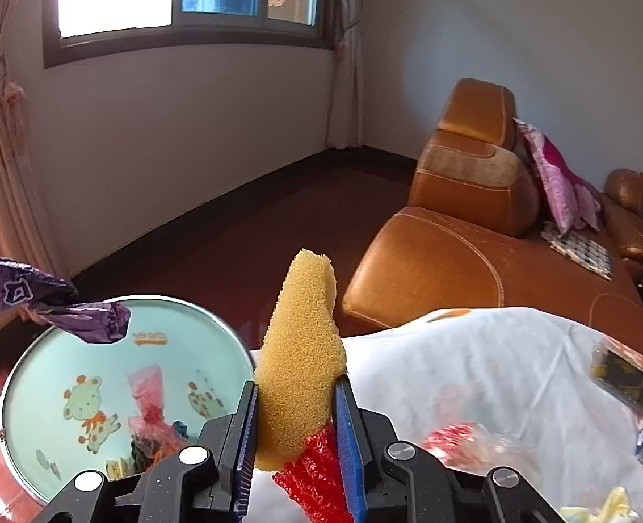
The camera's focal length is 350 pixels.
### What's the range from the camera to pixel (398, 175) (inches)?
The depth is 101.3 in.

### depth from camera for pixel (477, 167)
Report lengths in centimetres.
Approximately 103.1 cm.

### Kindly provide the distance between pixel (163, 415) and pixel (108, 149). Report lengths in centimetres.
Around 106.5 cm, point to point.

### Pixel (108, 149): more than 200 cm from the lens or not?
No

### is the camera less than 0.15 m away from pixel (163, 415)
No

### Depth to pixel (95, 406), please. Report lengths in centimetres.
Maybe 30.8 cm.

